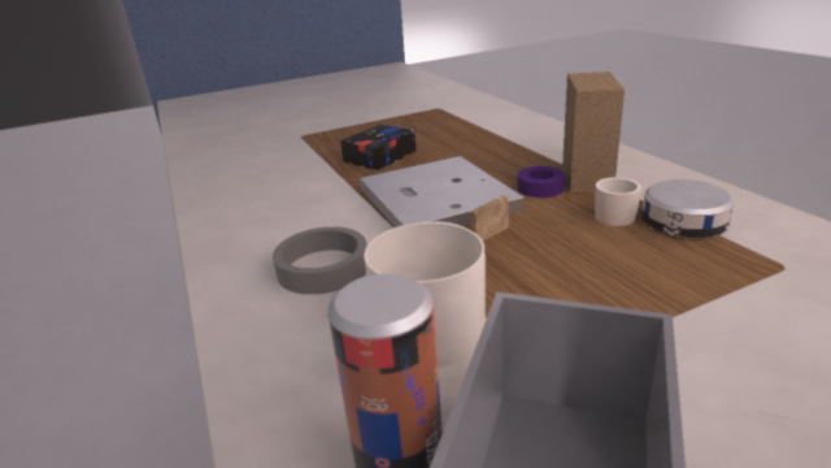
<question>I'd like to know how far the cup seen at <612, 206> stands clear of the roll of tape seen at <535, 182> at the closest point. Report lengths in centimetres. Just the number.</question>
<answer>6.1</answer>
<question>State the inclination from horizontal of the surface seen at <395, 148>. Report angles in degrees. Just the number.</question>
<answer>90</answer>
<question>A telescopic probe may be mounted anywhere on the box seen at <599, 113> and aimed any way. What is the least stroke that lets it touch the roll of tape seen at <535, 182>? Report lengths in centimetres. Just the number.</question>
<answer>0.5</answer>
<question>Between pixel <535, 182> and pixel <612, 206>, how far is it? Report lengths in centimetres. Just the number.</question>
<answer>10.9</answer>
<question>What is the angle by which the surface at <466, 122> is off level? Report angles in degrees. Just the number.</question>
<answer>0</answer>
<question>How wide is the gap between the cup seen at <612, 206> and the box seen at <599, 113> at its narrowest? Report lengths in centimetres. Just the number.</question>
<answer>4.4</answer>
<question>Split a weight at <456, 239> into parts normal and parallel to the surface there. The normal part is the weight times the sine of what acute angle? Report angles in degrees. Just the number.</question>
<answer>0</answer>
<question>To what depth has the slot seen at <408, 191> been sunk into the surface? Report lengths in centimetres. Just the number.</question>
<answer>0.5</answer>
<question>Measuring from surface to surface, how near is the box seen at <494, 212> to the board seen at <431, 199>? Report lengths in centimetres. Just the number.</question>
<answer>2.5</answer>
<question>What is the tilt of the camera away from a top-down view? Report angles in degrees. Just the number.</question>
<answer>62</answer>
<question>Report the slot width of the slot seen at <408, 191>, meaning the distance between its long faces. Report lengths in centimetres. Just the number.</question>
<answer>1.6</answer>
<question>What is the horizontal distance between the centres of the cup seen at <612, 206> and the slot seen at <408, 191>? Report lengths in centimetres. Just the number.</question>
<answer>24.2</answer>
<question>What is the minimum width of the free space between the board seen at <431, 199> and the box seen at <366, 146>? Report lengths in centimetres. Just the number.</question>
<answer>5.2</answer>
